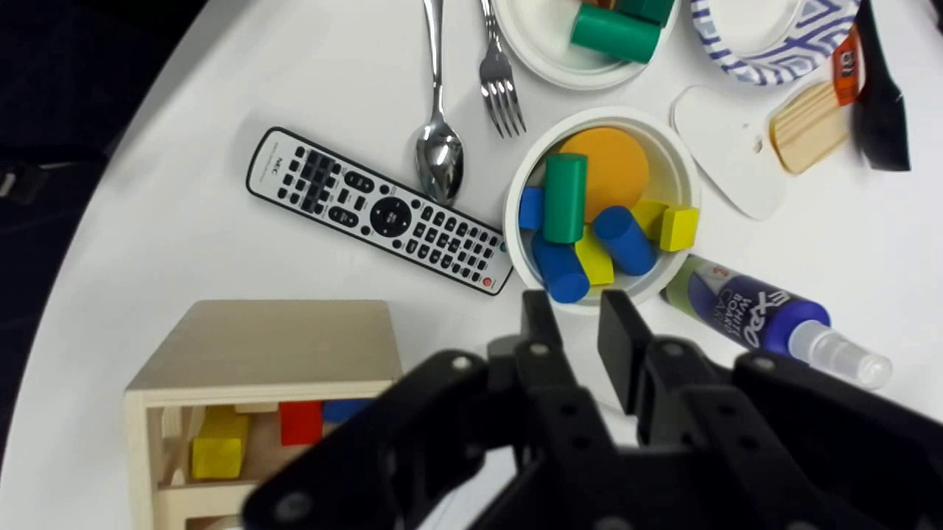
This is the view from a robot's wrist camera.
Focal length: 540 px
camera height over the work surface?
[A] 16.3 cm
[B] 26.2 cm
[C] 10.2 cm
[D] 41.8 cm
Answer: D
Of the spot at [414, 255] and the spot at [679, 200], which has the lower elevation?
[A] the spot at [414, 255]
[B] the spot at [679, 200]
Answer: A
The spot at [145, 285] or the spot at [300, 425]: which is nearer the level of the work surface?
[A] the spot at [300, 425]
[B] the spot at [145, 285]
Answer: B
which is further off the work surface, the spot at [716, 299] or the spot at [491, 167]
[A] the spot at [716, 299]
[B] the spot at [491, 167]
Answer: A
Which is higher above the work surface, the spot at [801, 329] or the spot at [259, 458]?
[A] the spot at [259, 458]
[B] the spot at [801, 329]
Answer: B
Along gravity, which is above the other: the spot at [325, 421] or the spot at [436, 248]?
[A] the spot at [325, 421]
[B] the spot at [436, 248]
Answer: A
